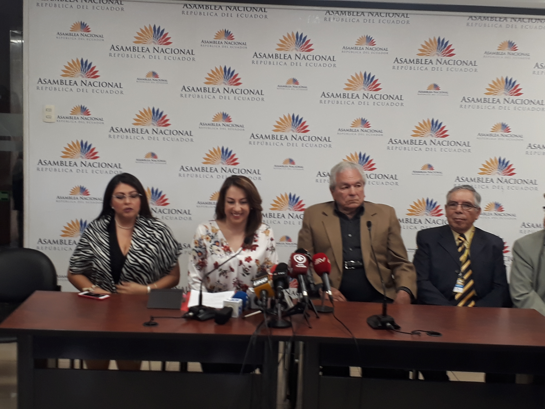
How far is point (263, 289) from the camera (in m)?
1.73
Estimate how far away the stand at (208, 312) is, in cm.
186.8
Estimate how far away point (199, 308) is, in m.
1.80
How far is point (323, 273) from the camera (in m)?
1.91
